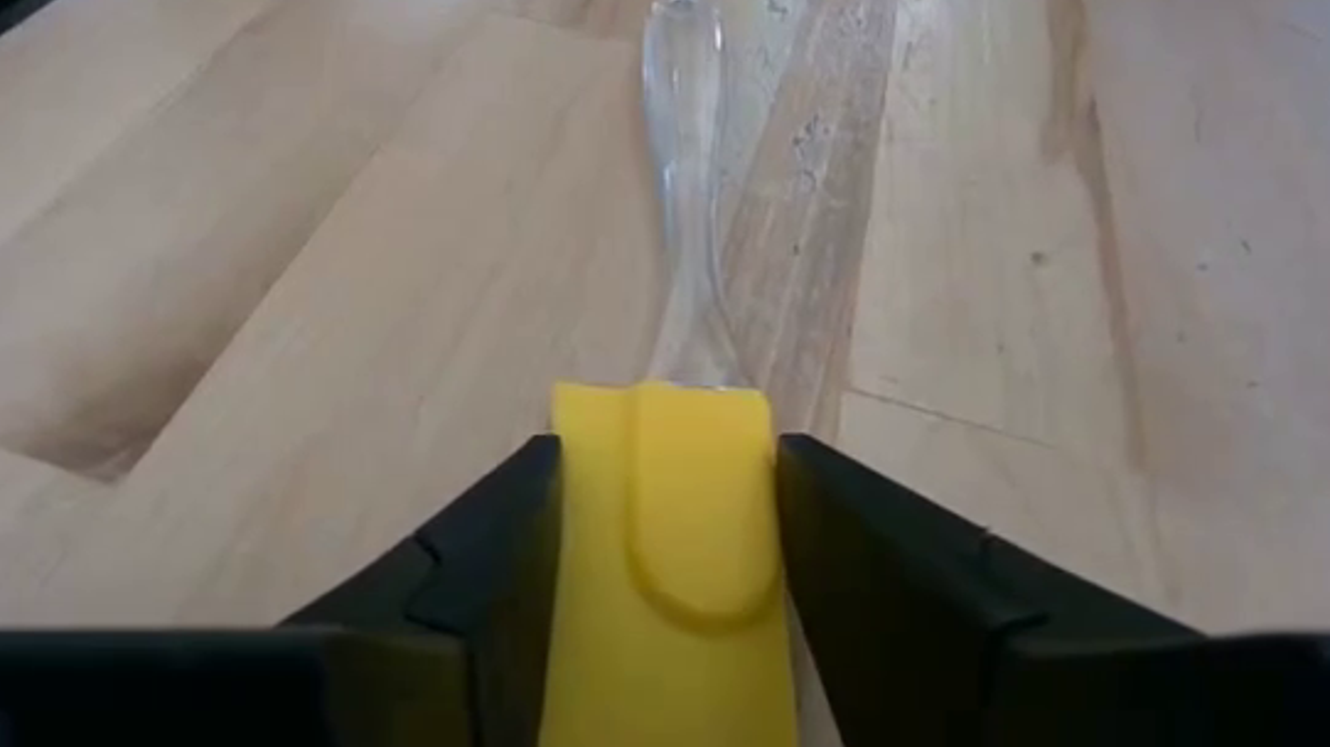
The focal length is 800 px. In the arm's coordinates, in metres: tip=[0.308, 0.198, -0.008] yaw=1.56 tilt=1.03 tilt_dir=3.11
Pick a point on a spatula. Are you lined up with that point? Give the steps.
Spatula: pixel (657, 497)
Spot straight below the gripper: (667, 469)
Gap right in the image ≈ -0.003 m
Gap up in the image ≈ -0.007 m
Image right, in the arm's axes = (cos(yaw), sin(yaw)) = (cos(1.56), sin(1.56)) = (0.011, 1.000)
Image up, in the arm's axes = (-sin(yaw), cos(yaw)) = (-1.000, 0.011)
Move = gap right × image right + gap up × image up = -0.003 × (0.011, 1.000) + (-0.007) × (-1.000, 0.011) = (0.007, -0.003) m
Target = tip + move = (0.308, 0.198) + (0.007, -0.003) = (0.315, 0.195) m
Distance to move = √(0.007² + (-0.003)²) = 0.008 m
Lined up (within 0.02 m)? 0.008 < 0.02, so yes
